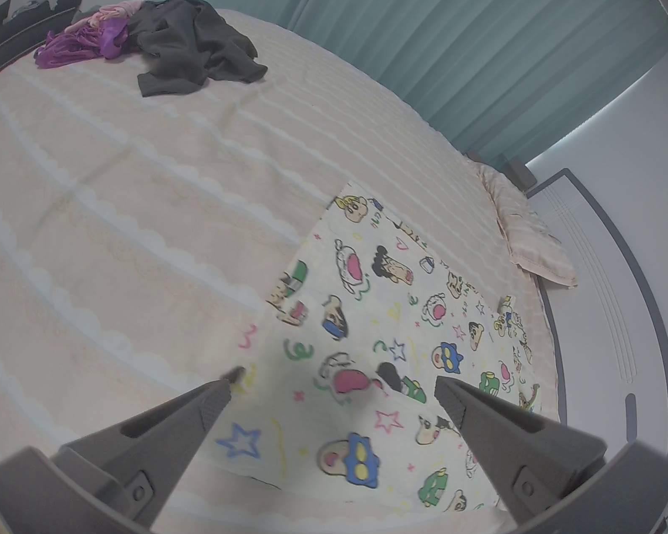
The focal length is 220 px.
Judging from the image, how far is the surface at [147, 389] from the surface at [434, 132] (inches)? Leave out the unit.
47.4
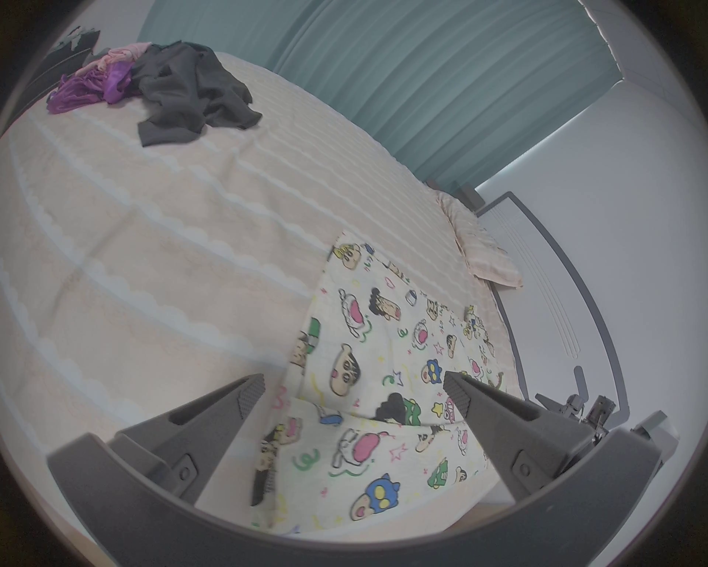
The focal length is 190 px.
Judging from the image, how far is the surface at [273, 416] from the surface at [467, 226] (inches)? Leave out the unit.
41.7
